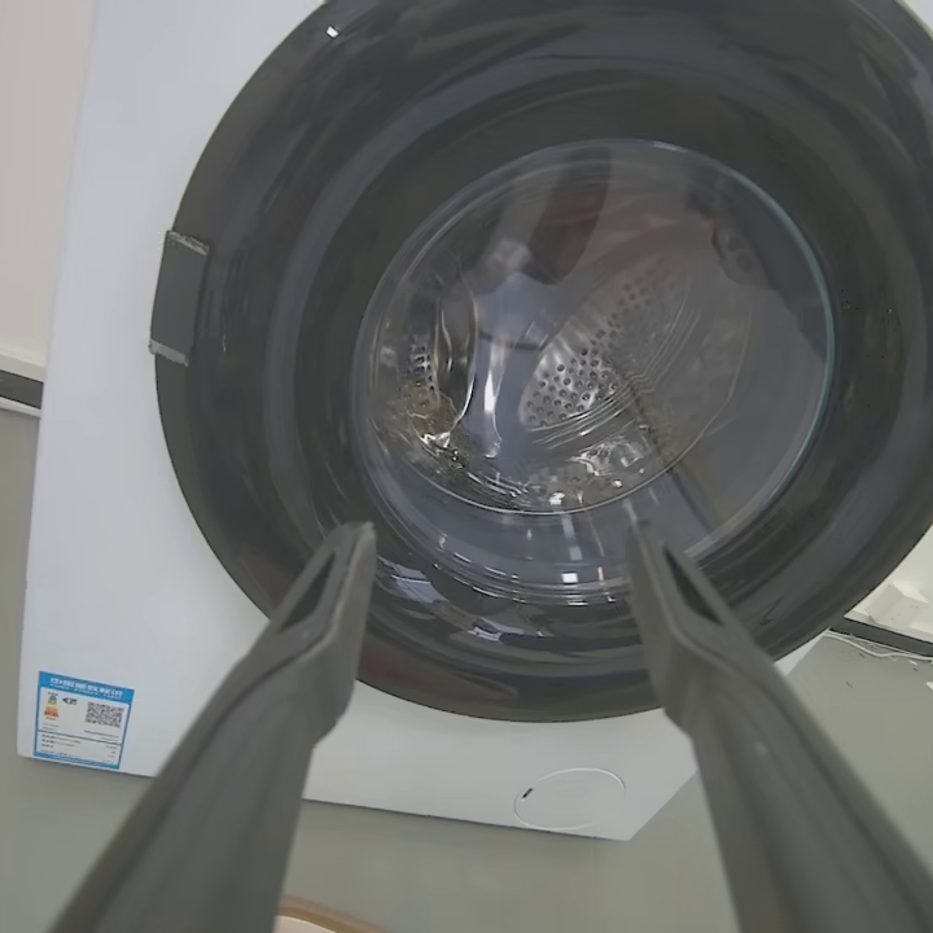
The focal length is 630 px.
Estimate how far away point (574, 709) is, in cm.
44.9
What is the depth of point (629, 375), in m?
0.414
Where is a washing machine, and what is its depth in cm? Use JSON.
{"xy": [542, 274], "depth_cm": 36.4}
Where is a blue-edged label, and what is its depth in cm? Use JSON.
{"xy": [80, 727], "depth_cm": 46.9}
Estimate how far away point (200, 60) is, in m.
0.276
